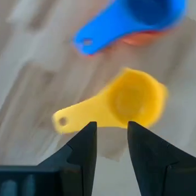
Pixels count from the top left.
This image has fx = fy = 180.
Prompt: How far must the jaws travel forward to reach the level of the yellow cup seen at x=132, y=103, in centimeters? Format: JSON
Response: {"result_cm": 10.5}

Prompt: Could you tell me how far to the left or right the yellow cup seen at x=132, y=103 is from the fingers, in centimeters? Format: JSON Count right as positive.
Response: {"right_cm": 3.2}

